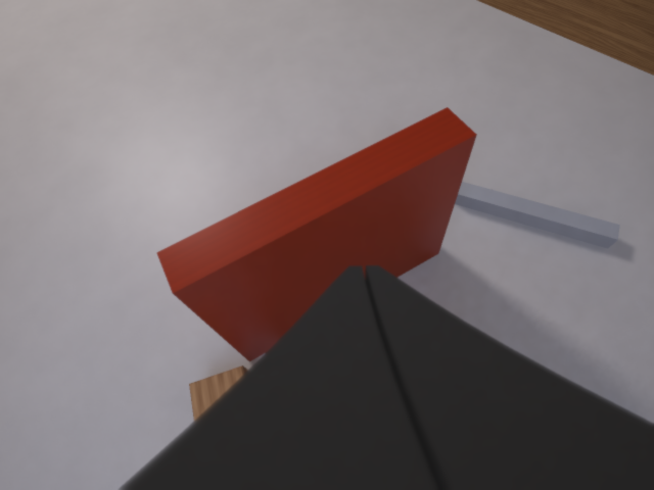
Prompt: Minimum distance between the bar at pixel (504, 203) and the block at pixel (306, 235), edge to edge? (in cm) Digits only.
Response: 3.8

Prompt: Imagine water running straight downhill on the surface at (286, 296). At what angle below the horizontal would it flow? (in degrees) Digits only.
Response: 90

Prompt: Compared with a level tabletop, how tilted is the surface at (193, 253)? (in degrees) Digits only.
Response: 0

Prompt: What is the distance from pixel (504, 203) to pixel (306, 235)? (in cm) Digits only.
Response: 18.7

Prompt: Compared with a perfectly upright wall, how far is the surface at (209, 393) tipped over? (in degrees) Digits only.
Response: 90

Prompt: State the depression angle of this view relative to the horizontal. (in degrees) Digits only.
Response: 60

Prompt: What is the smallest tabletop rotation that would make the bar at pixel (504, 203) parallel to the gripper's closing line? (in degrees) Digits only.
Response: 25

